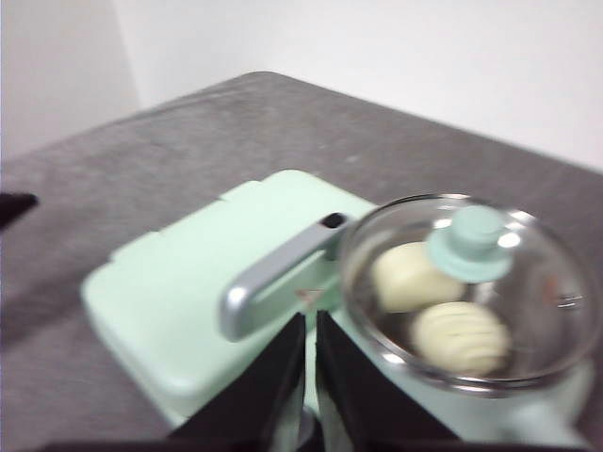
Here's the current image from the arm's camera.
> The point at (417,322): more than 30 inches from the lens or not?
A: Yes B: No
B: No
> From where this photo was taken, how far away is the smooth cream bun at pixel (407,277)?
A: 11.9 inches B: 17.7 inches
A: 11.9 inches
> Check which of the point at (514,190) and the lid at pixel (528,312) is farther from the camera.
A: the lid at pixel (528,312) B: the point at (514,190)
B: the point at (514,190)
